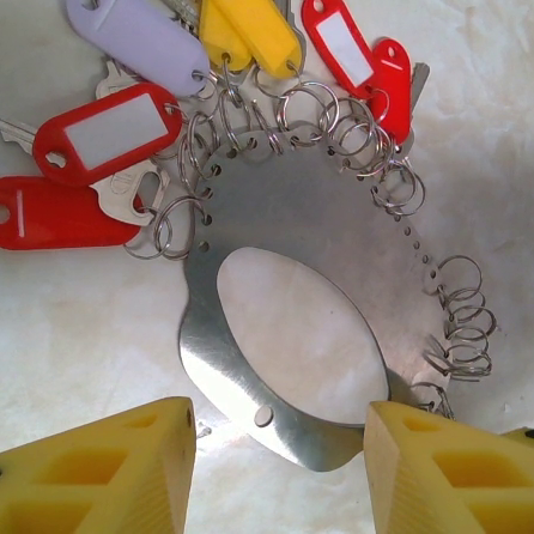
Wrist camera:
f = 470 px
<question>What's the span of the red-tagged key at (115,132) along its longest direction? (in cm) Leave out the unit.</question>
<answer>4.8</answer>
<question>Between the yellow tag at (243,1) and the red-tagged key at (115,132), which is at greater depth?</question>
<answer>yellow tag</answer>
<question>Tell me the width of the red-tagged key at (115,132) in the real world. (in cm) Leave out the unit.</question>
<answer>2.2</answer>
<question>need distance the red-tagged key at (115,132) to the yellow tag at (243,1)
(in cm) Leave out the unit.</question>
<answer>6.9</answer>
